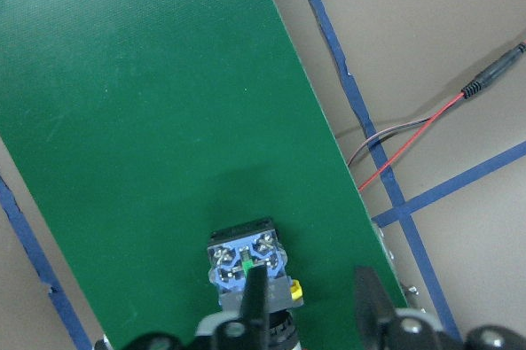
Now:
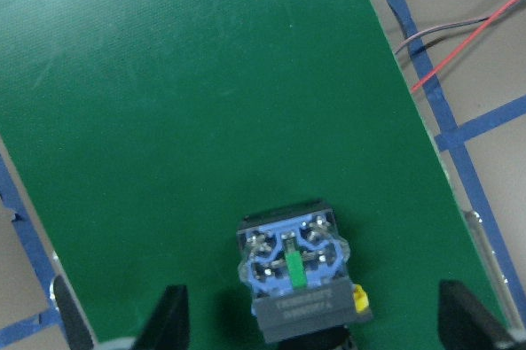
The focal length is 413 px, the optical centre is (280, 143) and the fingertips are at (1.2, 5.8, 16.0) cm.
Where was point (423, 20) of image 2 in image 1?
[379, 120]
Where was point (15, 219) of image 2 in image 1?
[51, 292]
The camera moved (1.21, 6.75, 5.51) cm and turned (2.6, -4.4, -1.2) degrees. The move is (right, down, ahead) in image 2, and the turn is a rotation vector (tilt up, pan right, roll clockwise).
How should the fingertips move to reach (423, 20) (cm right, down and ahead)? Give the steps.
Same point in image 1: (379, 120)
Lens distortion: small
With the camera's turn undone = (379, 120) rotated by (-2.6, 4.4, 1.2) degrees = (413, 141)
Shift in y = 141 − 20 = 121 px
Pixels from centre = 141 − 143 = -2 px
Depth = (focal length × move down − pixels from centre × move ahead) / shift = (413 × 6.75 − (-2) × 5.51) / 121 = (2787.75 − (-11.02)) / 121 = 2798.77 / 121 = 23.1 cm
Right of the camera = (x − centre x) × depth / focal length = (423 − 280) × 23.1 / 413 = 8.0 cm
Down from the camera = (y − centre y) × depth / focal length = (20 − 143) × 23.1 / 413 = -6.9 cm
Offset = (right, down, depth) − fingertips = (8.0, -6.9, 23.1) − (1.2, 5.8, 16.0) = (6.8, -12.7, 7.1) cm
Between the fingers? no
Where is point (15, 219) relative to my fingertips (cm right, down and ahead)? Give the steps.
Same point in image 1: (51, 292)
Lens distortion: small
With the camera's turn undone = (51, 292) rotated by (-2.6, 4.4, 1.2) degrees = (84, 303)
Shift in y = 303 − 219 = 84 px
Pixels from centre = 303 − 143 = 160 px
Depth = (focal length × move down − pixels from centre × move ahead) / shift = (413 × 6.75 − 160 × 5.51) / 84 = (2787.75 − 881.6) / 84 = 1906.15 / 84 = 22.7 cm
Right of the camera = (x − centre x) × depth / focal length = (15 − 280) × 22.7 / 413 = -14.6 cm
Down from the camera = (y − centre y) × depth / focal length = (219 − 143) × 22.7 / 413 = 4.2 cm
Offset = (right, down, depth) − fingertips = (-14.6, 4.2, 22.7) − (1.2, 5.8, 16.0) = (-15.8, -1.6, 6.7) cm
Between the fingers? no
